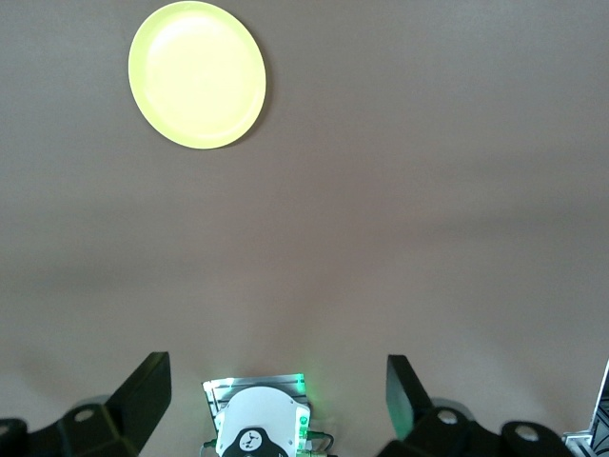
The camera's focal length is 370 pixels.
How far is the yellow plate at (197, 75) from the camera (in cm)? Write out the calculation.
True span ≈ 18.8 cm
Opposite edges: (127, 75), (265, 75)
Span in the image = 265 - 127 = 138 px
Depth = focal length · true span / span in the image = 370 · 18.8 / 138 = 50.4 cm
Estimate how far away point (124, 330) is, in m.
0.670
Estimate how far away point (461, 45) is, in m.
0.494
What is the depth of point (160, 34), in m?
0.486
